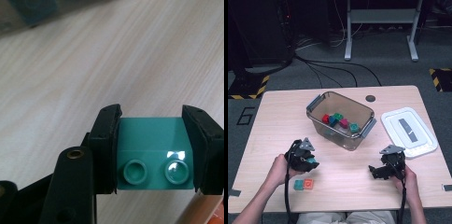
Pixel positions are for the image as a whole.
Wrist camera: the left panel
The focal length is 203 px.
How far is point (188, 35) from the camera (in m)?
0.174
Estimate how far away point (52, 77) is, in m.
0.168
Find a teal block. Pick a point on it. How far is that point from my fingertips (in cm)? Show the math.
Where the fingertips would meet: pixel (151, 125), depth ≈ 11.4 cm
Teal block: pixel (154, 154), depth ≈ 8.5 cm
Forward = object depth − fingertip depth = 8.5 − 11.4 = -2.9 cm
Right of the fingertips ≈ -0.1 cm
Down from the fingertips ≈ 1.0 cm
Distance = √(forward² + right² + down²) = √((-2.9)² + (-0.1)² + 1.0²) = 3.1 cm
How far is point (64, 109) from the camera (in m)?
0.161
